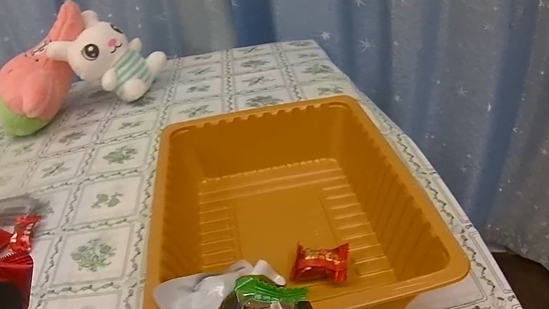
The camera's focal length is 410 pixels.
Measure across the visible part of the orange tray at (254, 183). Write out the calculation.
Actual size ≈ 21.5 cm
Edge pixels: (149, 235), (428, 198)
Size in pixels = sqrt((428 - 149)^2 + (235 - 198)^2) = 281 px
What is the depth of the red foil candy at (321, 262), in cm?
33.3
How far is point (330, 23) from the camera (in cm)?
79.3
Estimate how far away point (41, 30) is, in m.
0.865
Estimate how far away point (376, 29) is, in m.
0.816
